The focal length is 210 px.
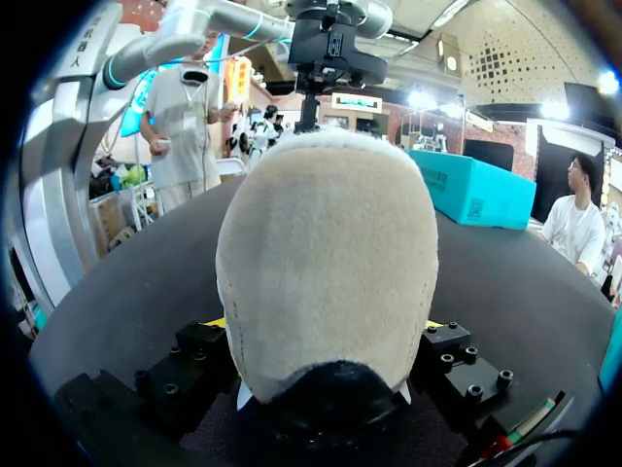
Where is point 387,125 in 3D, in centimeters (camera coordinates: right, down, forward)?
(192.1, -344.8, 534.8)

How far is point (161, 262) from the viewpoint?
198 mm

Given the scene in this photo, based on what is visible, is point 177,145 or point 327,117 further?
point 327,117

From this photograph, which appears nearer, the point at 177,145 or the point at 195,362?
the point at 195,362

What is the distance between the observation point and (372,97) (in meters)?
5.126

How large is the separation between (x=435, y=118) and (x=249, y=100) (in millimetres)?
5471

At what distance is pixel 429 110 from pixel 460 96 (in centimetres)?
125.7

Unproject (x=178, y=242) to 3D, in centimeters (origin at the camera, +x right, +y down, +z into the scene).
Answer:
(-21.6, 0.5, 24.7)

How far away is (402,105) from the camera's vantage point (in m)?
5.093

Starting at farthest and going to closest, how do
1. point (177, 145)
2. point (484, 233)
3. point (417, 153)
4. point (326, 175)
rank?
1. point (177, 145)
2. point (417, 153)
3. point (484, 233)
4. point (326, 175)

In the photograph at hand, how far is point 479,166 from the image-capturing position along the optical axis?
301 mm

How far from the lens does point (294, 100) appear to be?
5223mm

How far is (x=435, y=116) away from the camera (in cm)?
478.8

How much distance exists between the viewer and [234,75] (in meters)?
3.285

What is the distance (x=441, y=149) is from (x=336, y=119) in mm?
3376

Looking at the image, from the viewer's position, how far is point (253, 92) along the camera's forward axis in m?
4.486

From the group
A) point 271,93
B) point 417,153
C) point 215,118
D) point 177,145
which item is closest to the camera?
point 417,153

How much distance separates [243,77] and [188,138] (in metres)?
4.690

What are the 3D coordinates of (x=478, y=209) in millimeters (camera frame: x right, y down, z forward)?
(330, -63, 343)

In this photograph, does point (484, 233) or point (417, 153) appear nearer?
point (484, 233)

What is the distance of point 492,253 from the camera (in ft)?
0.818

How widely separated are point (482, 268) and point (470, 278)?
45mm

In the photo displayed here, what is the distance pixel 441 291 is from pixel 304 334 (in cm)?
17.7
